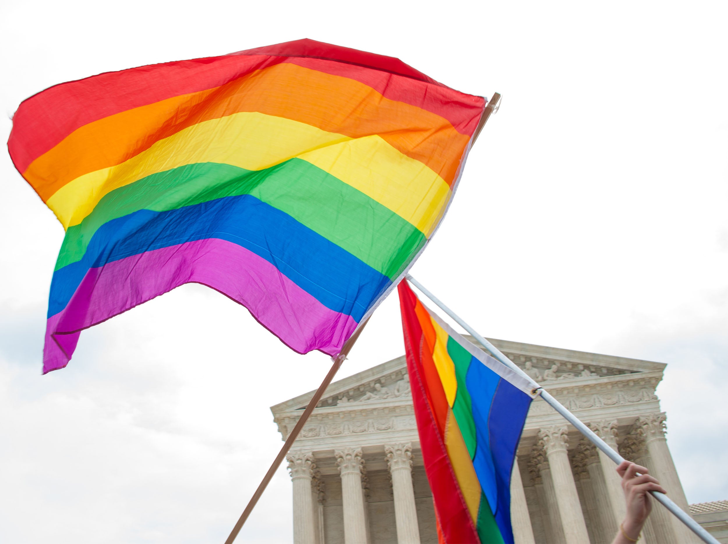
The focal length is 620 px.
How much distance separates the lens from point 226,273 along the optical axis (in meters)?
5.42

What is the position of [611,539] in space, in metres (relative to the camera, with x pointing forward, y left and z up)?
(27.50, -10.96, -11.82)

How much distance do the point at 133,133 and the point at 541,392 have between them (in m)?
4.30

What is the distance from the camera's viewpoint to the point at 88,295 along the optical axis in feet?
16.6

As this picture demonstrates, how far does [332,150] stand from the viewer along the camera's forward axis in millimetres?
6137

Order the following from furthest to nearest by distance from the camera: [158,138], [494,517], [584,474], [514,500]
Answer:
[584,474], [514,500], [158,138], [494,517]

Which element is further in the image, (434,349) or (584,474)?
(584,474)

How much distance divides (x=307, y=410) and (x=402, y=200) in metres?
2.29

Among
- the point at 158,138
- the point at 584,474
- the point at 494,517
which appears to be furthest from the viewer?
the point at 584,474

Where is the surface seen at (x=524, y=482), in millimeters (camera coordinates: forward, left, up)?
(31500, -8158, -10691)

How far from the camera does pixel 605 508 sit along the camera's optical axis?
2867cm

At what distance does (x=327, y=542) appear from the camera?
30.4 meters

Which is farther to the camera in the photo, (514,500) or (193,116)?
(514,500)

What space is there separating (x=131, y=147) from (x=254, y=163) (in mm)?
1151

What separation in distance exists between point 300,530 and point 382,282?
922 inches

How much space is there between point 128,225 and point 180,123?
123 cm

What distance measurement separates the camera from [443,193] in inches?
238

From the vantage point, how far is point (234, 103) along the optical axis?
6.04 metres

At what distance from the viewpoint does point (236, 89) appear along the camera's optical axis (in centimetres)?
608

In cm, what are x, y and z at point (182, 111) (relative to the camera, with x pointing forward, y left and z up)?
(592, 173, 153)

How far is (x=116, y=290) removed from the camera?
5160mm

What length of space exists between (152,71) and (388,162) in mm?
2411

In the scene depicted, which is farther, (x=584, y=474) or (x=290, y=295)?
(x=584, y=474)
